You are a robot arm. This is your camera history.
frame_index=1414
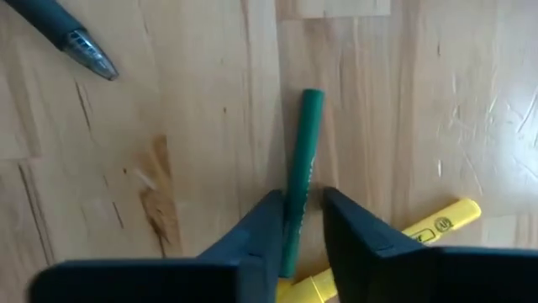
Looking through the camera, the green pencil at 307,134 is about 9.7 centimeters away.
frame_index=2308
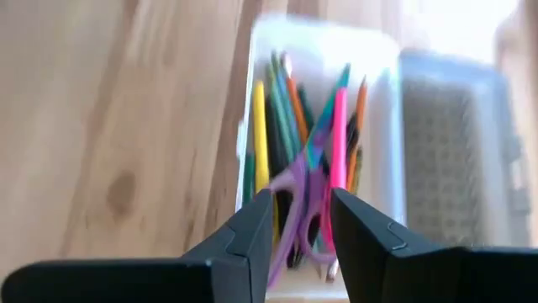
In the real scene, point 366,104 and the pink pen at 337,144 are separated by 7.5 centimeters, point to point.
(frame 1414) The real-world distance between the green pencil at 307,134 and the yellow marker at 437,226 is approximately 6.5 centimeters.
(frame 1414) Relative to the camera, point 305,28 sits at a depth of 9.5 centimeters.
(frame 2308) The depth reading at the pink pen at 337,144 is 21.6 centimeters.
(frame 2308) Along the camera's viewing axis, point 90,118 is 21.0 centimeters out.
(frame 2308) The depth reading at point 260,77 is 24.8 centimeters.
